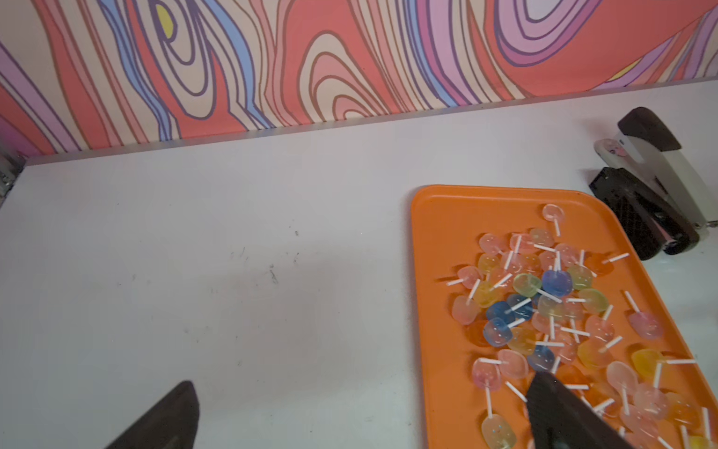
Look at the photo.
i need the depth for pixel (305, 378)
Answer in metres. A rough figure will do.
0.26

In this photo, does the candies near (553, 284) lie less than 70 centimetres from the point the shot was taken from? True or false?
True.

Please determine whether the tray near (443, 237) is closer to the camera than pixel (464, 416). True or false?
False.

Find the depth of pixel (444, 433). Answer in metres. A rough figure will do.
0.24

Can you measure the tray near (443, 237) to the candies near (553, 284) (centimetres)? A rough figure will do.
11

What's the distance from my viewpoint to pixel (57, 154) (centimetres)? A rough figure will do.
42

